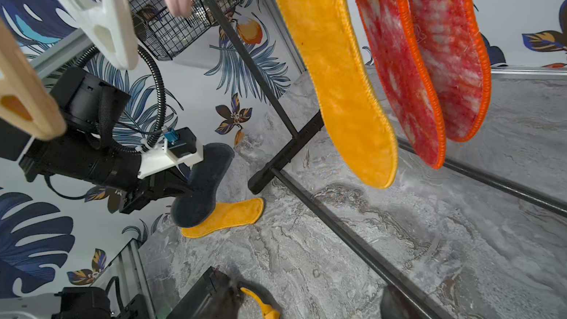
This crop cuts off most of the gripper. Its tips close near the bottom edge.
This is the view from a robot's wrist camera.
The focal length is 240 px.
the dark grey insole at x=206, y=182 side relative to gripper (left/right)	Left.
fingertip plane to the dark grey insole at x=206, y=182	33.0 centimeters.
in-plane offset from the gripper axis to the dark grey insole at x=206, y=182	19.8 centimeters to the left and 15.0 centimeters down.
